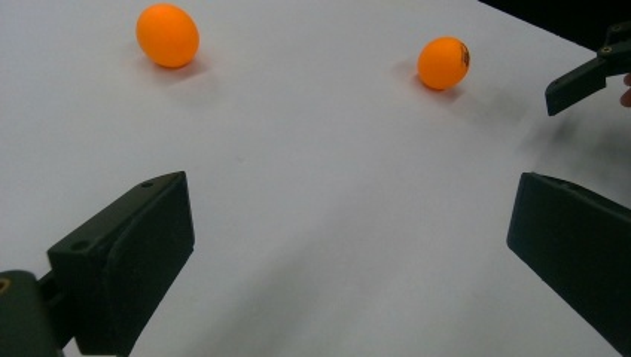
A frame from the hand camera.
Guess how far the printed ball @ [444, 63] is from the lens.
24.6 cm
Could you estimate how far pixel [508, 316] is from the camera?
16.1 cm
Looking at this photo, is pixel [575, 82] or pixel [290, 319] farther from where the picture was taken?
Pixel [575, 82]
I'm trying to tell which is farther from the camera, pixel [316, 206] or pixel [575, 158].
Pixel [575, 158]
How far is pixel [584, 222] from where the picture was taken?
7.2 cm
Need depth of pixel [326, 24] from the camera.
30.8 cm
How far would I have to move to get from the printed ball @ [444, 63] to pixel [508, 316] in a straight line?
17.9 cm
